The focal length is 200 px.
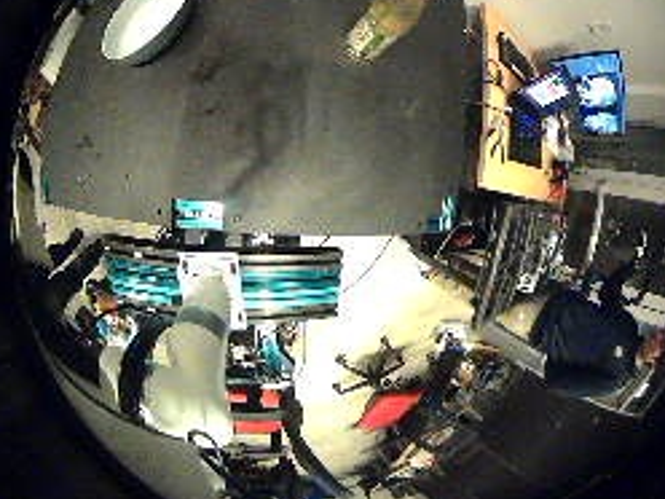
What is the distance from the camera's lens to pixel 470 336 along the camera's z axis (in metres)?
1.96

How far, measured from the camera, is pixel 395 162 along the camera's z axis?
14.53 inches

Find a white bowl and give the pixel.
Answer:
[148, 17]

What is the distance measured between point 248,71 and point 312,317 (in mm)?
558

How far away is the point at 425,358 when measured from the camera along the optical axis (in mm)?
1975

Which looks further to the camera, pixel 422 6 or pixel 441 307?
pixel 441 307

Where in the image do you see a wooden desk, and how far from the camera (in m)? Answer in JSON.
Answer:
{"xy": [494, 164], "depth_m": 0.477}

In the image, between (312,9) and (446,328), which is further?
(446,328)

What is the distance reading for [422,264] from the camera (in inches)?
59.39

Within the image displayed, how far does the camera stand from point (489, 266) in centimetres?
59.9

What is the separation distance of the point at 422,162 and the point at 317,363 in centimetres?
162.9

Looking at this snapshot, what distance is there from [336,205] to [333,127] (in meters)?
0.14

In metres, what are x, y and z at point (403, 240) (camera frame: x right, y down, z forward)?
(0.476, -0.051, 1.350)

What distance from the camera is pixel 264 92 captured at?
10.61 inches

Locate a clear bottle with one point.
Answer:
(392,14)

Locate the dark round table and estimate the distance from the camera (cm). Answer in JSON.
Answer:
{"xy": [280, 119], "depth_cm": 29.3}

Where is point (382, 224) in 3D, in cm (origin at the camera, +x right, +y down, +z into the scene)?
(9.9, -4.9, 40.7)

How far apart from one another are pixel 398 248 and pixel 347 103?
3.951 feet

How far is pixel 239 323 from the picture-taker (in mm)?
489

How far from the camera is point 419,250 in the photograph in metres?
1.16

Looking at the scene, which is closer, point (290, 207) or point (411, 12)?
point (411, 12)
